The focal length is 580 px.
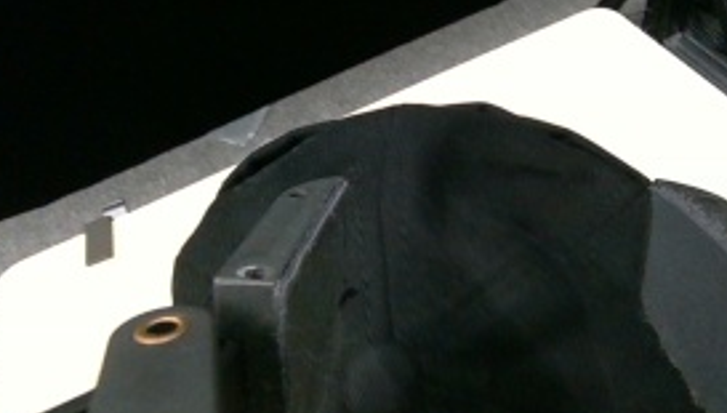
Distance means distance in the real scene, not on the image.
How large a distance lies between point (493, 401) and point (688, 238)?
0.185 feet

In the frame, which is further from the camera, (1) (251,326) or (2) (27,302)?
(2) (27,302)

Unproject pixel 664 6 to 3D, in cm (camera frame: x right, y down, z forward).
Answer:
(73.5, -48.9, 130.8)

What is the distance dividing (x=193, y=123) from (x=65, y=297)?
0.834m

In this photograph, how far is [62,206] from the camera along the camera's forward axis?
1373mm

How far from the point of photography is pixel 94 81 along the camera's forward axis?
3.663 ft

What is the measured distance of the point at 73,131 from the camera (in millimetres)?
1181

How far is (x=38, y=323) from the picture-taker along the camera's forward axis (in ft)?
1.553

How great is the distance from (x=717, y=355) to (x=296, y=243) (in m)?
0.059

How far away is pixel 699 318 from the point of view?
0.259 ft

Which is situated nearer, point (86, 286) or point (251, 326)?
point (251, 326)

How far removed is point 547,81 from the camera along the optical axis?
498mm

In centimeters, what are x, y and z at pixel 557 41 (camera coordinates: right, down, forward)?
(18.5, -15.7, 52.5)

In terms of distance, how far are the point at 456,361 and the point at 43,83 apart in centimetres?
114.9

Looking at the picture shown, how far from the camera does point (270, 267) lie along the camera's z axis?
74 millimetres

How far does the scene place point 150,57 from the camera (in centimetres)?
111.9

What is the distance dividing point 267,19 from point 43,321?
814mm

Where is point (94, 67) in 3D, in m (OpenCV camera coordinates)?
(-0.478, -0.251, 1.096)

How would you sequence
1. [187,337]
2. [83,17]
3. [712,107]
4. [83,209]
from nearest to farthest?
[187,337] → [712,107] → [83,17] → [83,209]

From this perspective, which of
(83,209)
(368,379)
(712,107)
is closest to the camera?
(368,379)

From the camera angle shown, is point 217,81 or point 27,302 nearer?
point 27,302

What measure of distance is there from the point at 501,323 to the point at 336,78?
4.237ft

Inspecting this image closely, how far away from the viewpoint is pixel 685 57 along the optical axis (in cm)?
133.1
